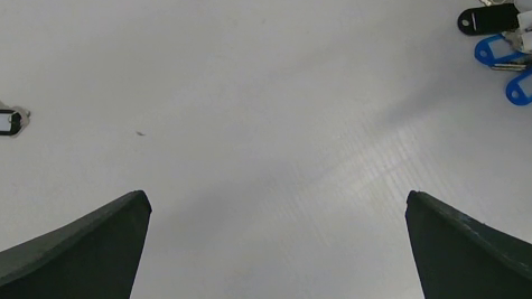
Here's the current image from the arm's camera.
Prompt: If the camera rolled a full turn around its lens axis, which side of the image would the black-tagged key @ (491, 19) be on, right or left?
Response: right

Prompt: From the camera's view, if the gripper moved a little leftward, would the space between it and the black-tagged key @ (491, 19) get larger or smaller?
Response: larger

